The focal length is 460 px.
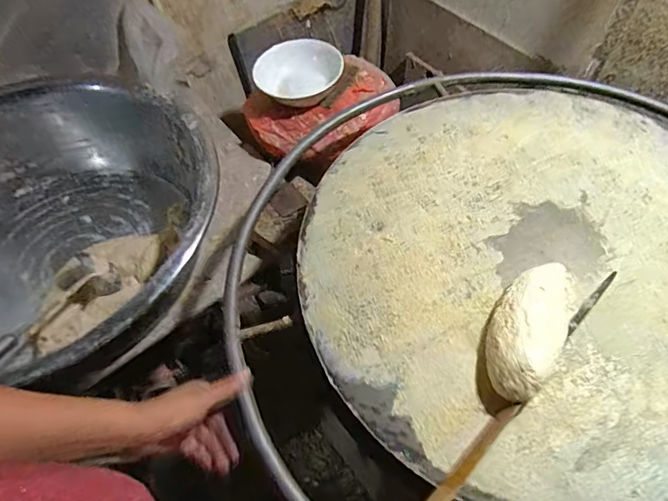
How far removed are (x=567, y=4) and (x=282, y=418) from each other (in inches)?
48.70

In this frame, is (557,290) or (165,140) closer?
(557,290)

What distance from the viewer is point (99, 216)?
96.1 cm

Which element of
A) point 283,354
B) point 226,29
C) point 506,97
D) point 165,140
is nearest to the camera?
point 506,97

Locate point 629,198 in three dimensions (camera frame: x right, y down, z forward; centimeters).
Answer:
(41.1, -7.2, 60.8)

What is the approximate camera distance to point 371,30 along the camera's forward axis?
133.1 cm

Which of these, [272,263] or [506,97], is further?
[272,263]

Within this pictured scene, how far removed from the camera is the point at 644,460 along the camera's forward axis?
16.93 inches

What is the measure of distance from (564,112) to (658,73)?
0.292m

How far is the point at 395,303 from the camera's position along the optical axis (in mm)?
547

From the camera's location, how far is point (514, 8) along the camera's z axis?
3.315 ft

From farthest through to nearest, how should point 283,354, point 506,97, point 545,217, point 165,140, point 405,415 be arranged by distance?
point 283,354
point 165,140
point 506,97
point 545,217
point 405,415

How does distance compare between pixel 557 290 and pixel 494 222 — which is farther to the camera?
pixel 494 222

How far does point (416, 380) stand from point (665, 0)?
2.614ft

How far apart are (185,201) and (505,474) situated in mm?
732

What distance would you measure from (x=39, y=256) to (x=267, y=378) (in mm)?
686

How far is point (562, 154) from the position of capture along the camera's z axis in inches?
26.03

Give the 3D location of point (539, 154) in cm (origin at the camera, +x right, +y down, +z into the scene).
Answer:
(30.7, -14.3, 66.5)

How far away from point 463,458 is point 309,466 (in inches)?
36.56

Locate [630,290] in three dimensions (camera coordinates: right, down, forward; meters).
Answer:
(0.357, 0.048, 0.526)

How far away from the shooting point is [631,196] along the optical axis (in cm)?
61.0

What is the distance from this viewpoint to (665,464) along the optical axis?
16.77 inches

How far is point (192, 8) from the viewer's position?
104.9 cm
